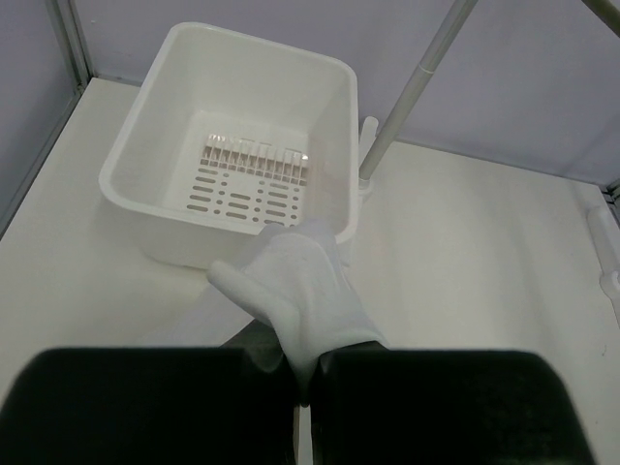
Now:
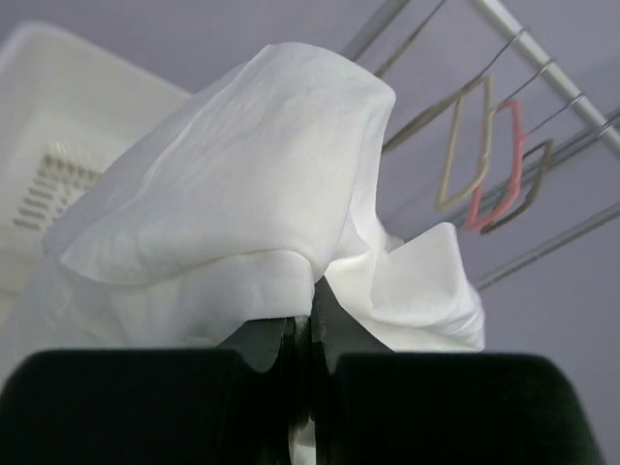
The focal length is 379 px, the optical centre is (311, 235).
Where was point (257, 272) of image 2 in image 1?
moved
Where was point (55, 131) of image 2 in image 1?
[210, 122]
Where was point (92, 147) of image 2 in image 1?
[242, 131]
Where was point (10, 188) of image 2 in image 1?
[182, 178]
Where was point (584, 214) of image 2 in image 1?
out of view
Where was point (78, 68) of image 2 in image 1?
[219, 53]
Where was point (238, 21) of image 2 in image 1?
out of view
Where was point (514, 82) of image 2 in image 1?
out of view
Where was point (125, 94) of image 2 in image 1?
[262, 68]
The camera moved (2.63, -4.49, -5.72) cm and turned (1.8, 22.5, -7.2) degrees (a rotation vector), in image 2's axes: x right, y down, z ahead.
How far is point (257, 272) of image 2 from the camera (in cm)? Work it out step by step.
In image 1: it moved, so can't triangulate
Depth by eye ≈ 12.7 cm
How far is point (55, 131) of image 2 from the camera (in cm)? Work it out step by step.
In image 1: (210, 122)
Lens distortion: small
With the camera's turn undone = (210, 122) rotated by (-1.8, -22.5, 7.2) degrees = (43, 89)
Parallax in y = 89 − 131 = -42 px
Pixels from centre = 89 − 235 = -146 px
Depth = (focal length × move down − pixels from centre × move ahead) ÷ parallax = (379 × (-4.49) − (-146) × (-5.72)) ÷ (-42) = (-1701.71 − 835.12) ÷ (-42) = -2536.83 ÷ (-42) = 60.4 cm
